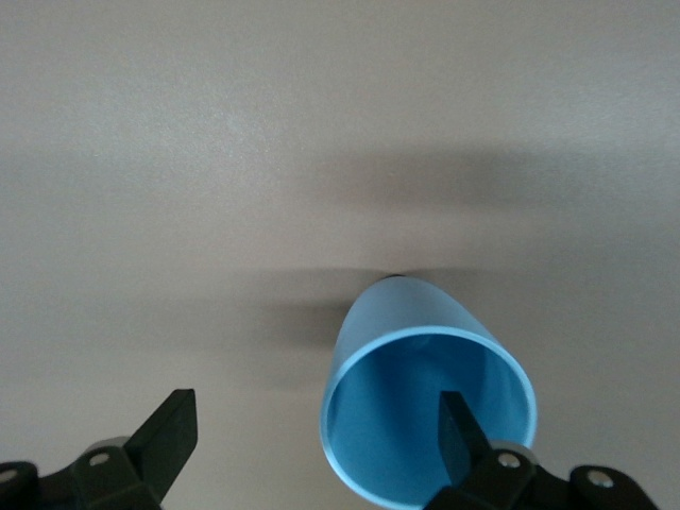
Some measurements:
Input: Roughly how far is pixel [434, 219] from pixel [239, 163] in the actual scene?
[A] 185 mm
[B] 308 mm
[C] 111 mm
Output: C
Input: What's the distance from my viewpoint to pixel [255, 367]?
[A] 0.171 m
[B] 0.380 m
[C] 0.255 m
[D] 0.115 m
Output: C
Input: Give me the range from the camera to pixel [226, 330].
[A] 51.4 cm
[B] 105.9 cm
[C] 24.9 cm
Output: C
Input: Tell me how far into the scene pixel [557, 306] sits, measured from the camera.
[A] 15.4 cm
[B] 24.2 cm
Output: B
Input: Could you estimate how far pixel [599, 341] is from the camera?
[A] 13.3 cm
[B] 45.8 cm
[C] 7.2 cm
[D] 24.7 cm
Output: D
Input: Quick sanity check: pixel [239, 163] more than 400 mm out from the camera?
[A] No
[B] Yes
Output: A
